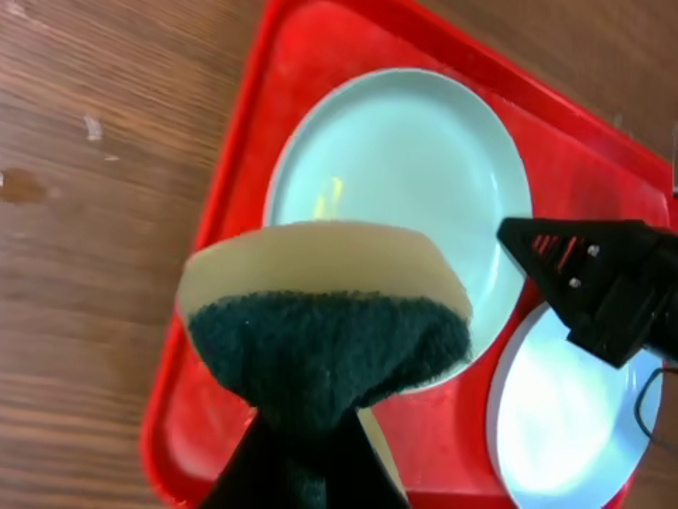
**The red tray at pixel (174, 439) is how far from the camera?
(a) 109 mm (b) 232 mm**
(b)

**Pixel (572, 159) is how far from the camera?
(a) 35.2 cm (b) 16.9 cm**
(a)

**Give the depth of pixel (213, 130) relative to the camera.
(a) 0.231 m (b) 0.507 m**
(a)

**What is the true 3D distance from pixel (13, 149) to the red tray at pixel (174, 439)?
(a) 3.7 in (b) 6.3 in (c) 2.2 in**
(b)

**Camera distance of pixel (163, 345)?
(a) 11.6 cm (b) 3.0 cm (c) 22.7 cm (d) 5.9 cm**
(c)

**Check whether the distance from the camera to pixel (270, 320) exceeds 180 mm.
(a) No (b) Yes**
(a)

